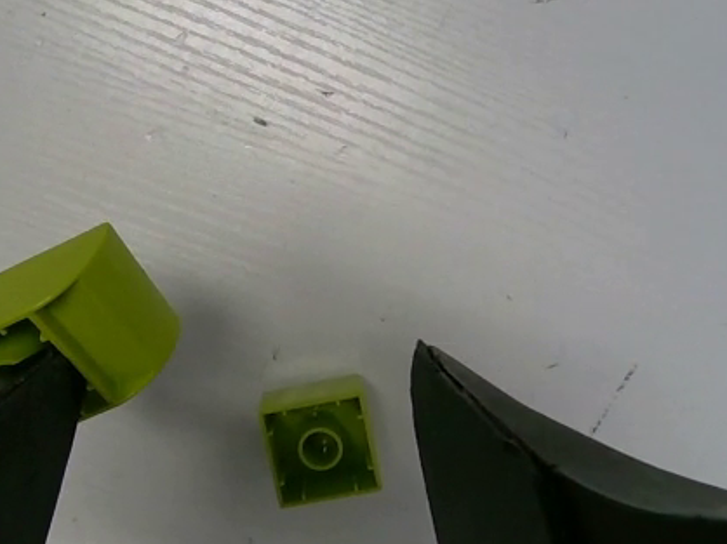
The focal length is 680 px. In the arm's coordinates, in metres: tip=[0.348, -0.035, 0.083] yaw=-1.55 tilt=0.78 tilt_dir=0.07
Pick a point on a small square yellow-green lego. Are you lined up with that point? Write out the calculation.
Small square yellow-green lego: pixel (319, 440)
Spot straight below the gripper: (265, 312)
Error right in the image ≈ 0.018 m
Error up in the image ≈ -0.036 m
Image right, in the arm's axes = (cos(yaw), sin(yaw)) = (cos(-1.55), sin(-1.55)) = (0.021, -1.000)
Image up, in the arm's axes = (-sin(yaw), cos(yaw)) = (1.000, 0.021)
Move = error right * image right + error up * image up = 0.018 * (0.021, -1.000) + (-0.036) * (1.000, 0.021) = (-0.036, -0.019) m
Target = tip + move = (0.348, -0.035) + (-0.036, -0.019) = (0.312, -0.054) m
Length of the move = sqrt((-0.036)^2 + (-0.019)^2) = 0.041 m
Lined up (within 0.02 m)? 0.041 >= 0.02, so no
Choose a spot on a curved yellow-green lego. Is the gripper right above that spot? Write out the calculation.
Curved yellow-green lego: pixel (47, 324)
Spot straight below the gripper: (265, 312)
Error right in the image ≈ -0.036 m
Error up in the image ≈ 0.011 m
Image right, in the arm's axes = (cos(yaw), sin(yaw)) = (cos(-1.55), sin(-1.55)) = (0.021, -1.000)
Image up, in the arm's axes = (-sin(yaw), cos(yaw)) = (1.000, 0.021)
Move = error right * image right + error up * image up = -0.036 * (0.021, -1.000) + 0.011 * (1.000, 0.021) = (0.010, 0.036) m
Target = tip + move = (0.348, -0.035) + (0.010, 0.036) = (0.358, 0.001) m
Length of the move = sqrt(0.010^2 + 0.036^2) = 0.037 m
Lined up (within 0.02 m)? 0.037 >= 0.02, so no
